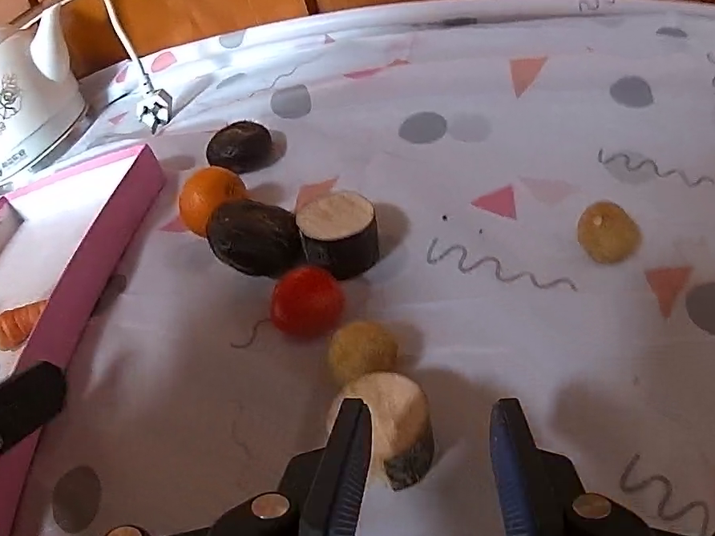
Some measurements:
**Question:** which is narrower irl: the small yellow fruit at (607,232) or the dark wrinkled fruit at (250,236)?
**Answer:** the small yellow fruit

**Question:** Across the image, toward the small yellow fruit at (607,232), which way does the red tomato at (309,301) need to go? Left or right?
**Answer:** right

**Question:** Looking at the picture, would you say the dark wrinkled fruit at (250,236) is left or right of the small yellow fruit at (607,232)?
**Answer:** left

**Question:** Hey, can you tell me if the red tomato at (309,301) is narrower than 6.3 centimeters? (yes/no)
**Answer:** yes

